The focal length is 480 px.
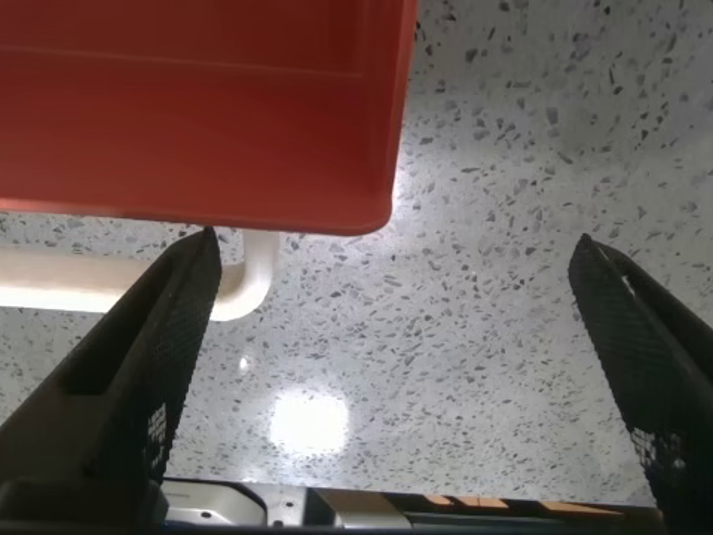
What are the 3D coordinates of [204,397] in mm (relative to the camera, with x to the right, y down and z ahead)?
(-68, 58, 214)

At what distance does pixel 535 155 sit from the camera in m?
0.143

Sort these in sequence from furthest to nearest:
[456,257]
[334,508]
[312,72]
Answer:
1. [334,508]
2. [456,257]
3. [312,72]

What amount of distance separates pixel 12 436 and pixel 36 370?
16.7 centimetres

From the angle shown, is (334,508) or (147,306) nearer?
(147,306)

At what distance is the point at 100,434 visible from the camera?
0.065m

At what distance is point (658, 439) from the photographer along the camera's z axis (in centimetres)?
8.8

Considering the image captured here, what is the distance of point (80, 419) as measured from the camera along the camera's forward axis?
6.7 cm

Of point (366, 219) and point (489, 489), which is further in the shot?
point (489, 489)

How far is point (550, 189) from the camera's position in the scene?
0.150 m

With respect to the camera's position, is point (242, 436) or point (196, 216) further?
point (242, 436)

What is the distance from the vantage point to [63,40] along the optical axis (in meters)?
0.123

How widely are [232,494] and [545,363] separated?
0.261 m

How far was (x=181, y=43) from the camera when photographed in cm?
12.4

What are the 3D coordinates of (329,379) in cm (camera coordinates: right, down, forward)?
(-1.2, 4.8, 20.6)

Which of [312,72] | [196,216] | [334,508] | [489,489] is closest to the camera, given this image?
[196,216]

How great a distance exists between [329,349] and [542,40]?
0.130 m

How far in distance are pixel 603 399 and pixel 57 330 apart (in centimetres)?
23.3

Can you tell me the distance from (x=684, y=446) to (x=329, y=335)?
5.02 inches

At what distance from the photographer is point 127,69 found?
124 millimetres

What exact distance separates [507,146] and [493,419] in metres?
0.136

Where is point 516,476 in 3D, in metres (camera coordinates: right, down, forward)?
(0.085, 0.112, 0.255)

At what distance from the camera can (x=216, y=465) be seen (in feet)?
0.817
